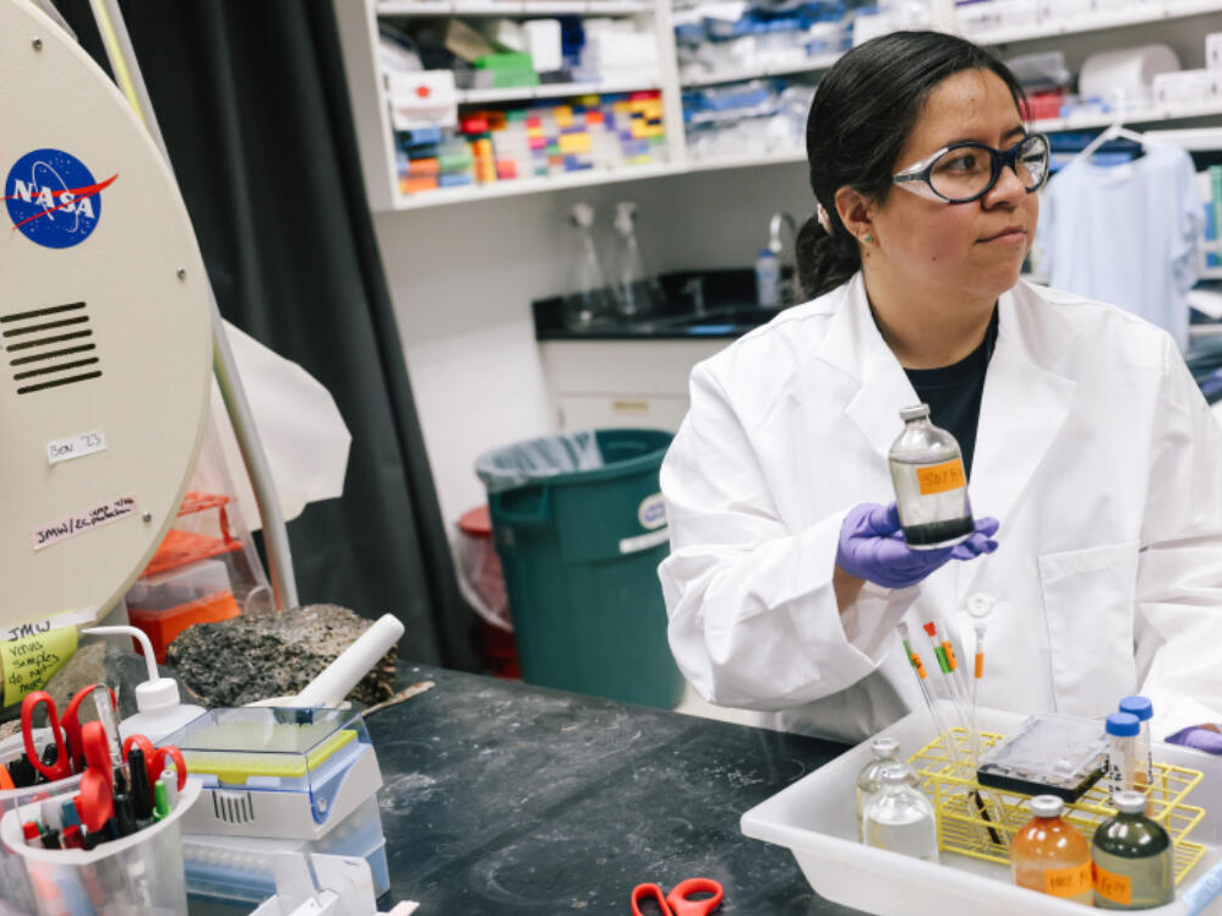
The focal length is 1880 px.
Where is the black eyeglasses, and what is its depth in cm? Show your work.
Pixel: (976, 169)
Edges: (893, 184), (1048, 157)
Size in pixels = √((1048 - 893)² + (184 - 157)²) = 157 px
Physical size ≈ 12.3 cm
Distance = focal length × physical size / size in pixels = 1880 × 12.3 / 157 = 147.3 cm
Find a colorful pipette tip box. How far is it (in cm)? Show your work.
Pixel: (278, 770)
Edges: (191, 773), (378, 767)
Size in pixels = √((378 - 191)² + (773 - 767)²) = 187 px
Physical size ≈ 12.3 cm
Distance = focal length × physical size / size in pixels = 1880 × 12.3 / 187 = 123.7 cm
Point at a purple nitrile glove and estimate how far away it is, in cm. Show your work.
Pixel: (892, 550)
Edges: (839, 545), (996, 549)
Size in pixels = √((996 - 839)² + (549 - 545)²) = 157 px
Physical size ≈ 11.1 cm
Distance = focal length × physical size / size in pixels = 1880 × 11.1 / 157 = 132.9 cm
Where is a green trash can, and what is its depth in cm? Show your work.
Pixel: (585, 561)
Edges: (558, 435), (612, 696)
Size in pixels = √((612 - 558)² + (696 - 435)²) = 267 px
Physical size ≈ 39.7 cm
Distance = focal length × physical size / size in pixels = 1880 × 39.7 / 267 = 279.5 cm
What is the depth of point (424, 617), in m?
2.88
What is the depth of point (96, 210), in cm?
134.3
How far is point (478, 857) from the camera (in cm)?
129.1
